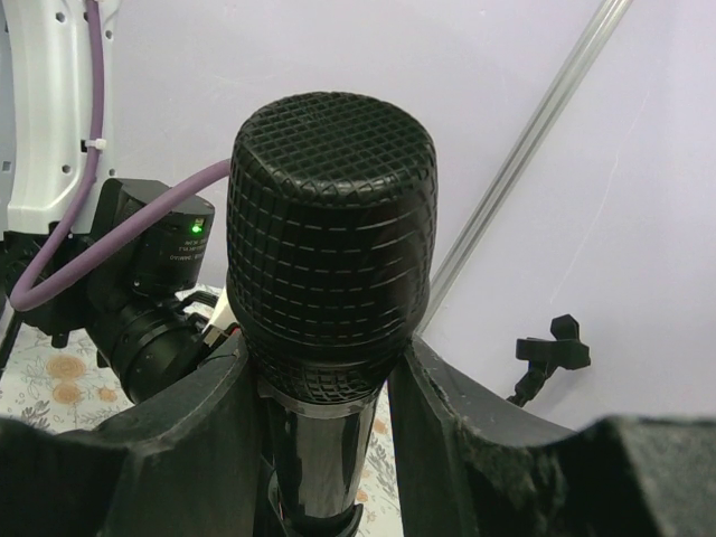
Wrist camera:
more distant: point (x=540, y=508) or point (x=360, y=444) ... point (x=360, y=444)
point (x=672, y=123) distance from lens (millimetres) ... 723
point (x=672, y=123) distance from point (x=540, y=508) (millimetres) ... 838
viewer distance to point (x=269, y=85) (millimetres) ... 725
